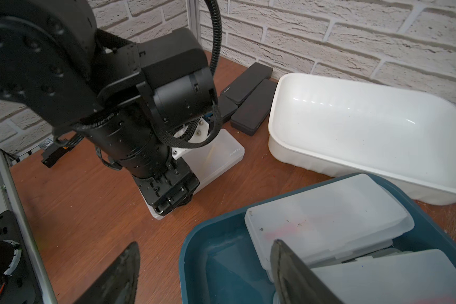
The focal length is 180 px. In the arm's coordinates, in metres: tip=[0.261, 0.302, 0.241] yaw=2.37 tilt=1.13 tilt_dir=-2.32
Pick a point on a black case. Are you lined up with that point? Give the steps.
Black case: at (251, 113)
Going straight down, the gripper lands at: (215, 283)
Offset right in the image ≈ 0.102 m
Offset up in the image ≈ 0.334 m
Image right, in the arm's axes = (cos(yaw), sin(yaw)) = (cos(2.37), sin(2.37)) = (-0.717, 0.697)
Image up, in the arm's axes = (-sin(yaw), cos(yaw)) = (-0.697, -0.717)
Move = offset right × image right + offset up × image up = 0.102 × (-0.717, 0.697) + 0.334 × (-0.697, -0.717) = (-0.306, -0.168) m
Target = tip + move = (0.261, 0.302) + (-0.306, -0.168) = (-0.045, 0.134) m
Length of the move = √((-0.306)² + (-0.168)²) = 0.349 m
Lined up (within 0.02 m)? 0.349 ≥ 0.02, so no
